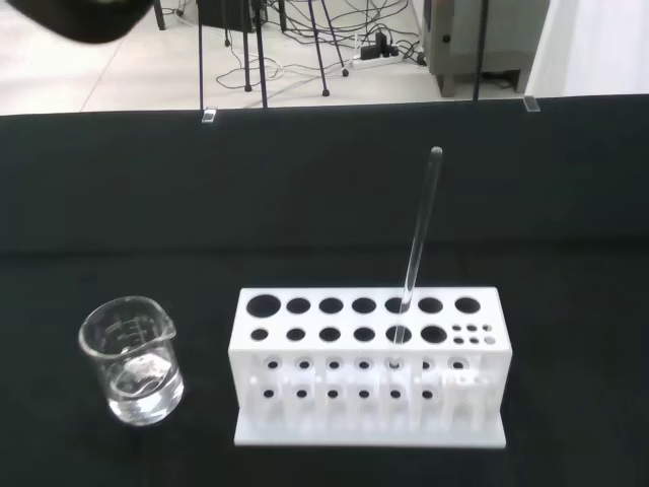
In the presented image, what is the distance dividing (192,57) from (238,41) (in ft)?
0.827

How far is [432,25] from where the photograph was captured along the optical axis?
233.3 cm

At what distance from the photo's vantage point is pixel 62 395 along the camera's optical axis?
1.914ft

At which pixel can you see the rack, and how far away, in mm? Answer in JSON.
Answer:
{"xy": [370, 370], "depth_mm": 513}

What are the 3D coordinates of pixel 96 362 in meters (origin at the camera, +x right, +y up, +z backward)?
(-0.184, -0.094, -0.498)

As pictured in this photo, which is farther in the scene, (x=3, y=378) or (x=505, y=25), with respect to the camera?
(x=505, y=25)

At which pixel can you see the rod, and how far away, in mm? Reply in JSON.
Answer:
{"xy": [418, 232], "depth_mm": 472}

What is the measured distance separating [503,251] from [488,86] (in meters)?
2.034

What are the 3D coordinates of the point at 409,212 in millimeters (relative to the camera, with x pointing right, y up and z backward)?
(102, 40, -771)

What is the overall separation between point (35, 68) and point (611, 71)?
255.2 centimetres

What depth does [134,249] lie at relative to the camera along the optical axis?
0.739m

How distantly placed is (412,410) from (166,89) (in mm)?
2422

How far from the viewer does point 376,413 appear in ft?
1.754

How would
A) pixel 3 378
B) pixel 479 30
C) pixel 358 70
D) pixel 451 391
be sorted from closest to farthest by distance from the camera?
pixel 451 391
pixel 3 378
pixel 479 30
pixel 358 70

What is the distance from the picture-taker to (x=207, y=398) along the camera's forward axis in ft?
1.884

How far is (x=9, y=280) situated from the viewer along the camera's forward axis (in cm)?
70.6

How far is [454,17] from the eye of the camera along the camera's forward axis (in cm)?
227.9

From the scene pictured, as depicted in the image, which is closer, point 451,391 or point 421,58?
point 451,391

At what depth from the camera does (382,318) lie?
524 mm
